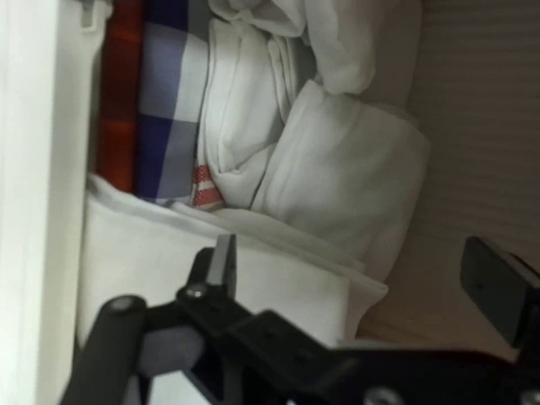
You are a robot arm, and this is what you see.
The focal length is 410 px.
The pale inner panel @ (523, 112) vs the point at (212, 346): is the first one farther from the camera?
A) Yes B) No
A) Yes

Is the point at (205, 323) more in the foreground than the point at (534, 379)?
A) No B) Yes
A) No

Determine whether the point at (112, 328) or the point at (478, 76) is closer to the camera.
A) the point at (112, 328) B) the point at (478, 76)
A) the point at (112, 328)

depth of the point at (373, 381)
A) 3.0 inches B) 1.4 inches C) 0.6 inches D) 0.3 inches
A) 3.0 inches

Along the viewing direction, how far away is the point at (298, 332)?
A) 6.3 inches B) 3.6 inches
B) 3.6 inches

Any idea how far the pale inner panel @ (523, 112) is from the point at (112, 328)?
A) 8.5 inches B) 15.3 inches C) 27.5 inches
B) 15.3 inches

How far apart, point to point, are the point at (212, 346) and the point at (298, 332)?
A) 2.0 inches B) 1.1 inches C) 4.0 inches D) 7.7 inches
B) 1.1 inches

